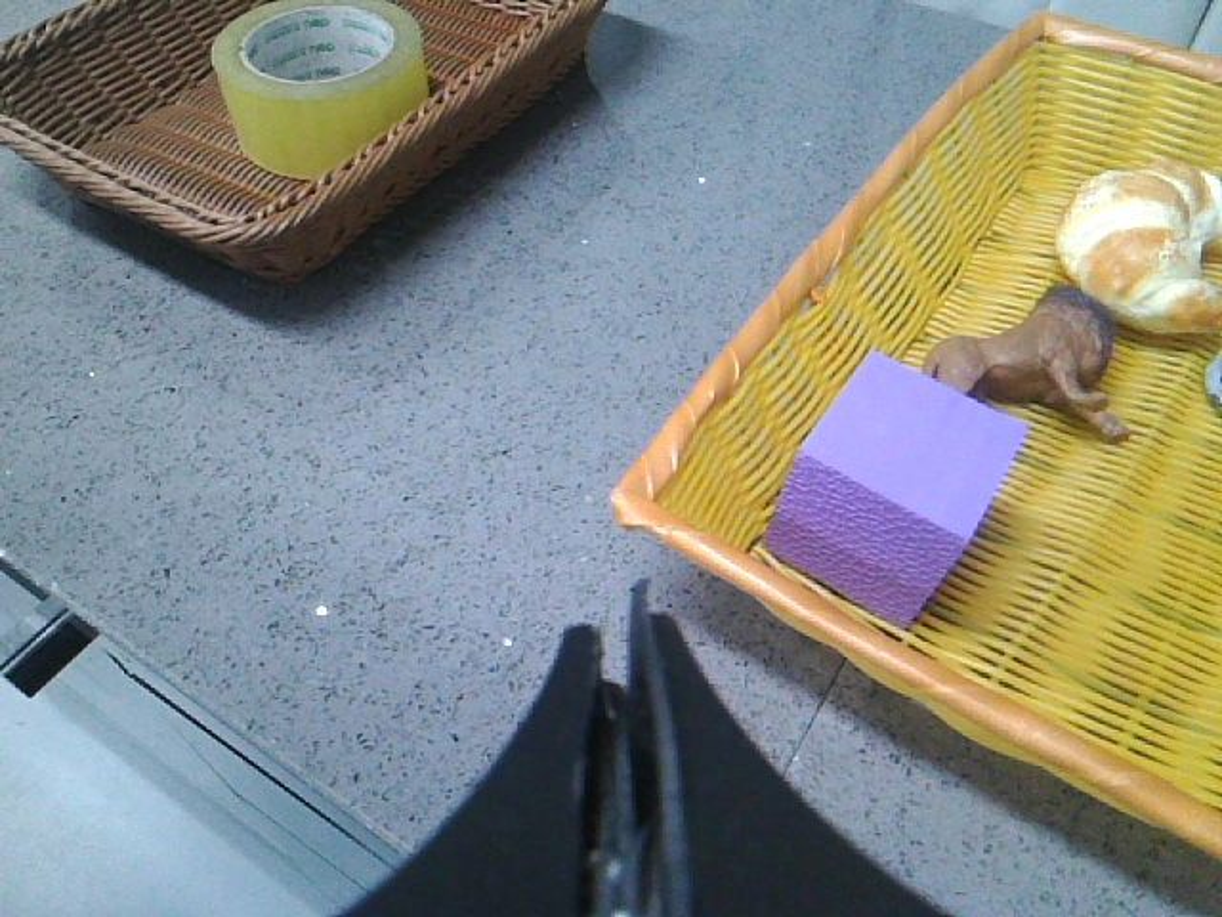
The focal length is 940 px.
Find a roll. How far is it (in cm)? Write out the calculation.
Location: (298, 100)
Edge pixels: (230, 112), (420, 43)
Size in the image = √((420 - 230)² + (112 - 43)²) = 202 px
Actual size ≈ 10.6 cm
Distance = focal length · actual size / size in the image = 940 · 10.6 / 202 = 49.3 cm
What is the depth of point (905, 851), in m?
0.303
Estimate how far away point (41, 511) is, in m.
0.394
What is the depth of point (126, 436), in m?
0.418
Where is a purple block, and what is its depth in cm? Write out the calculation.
Location: (892, 482)
Edge pixels: (836, 587), (943, 384)
Size in the image = √((943 - 836)² + (587 - 384)²) = 229 px
Actual size ≈ 8.0 cm
Distance = focal length · actual size / size in the image = 940 · 8.0 / 229 = 32.8 cm
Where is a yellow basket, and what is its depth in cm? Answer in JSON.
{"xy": [1066, 648], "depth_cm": 33.7}
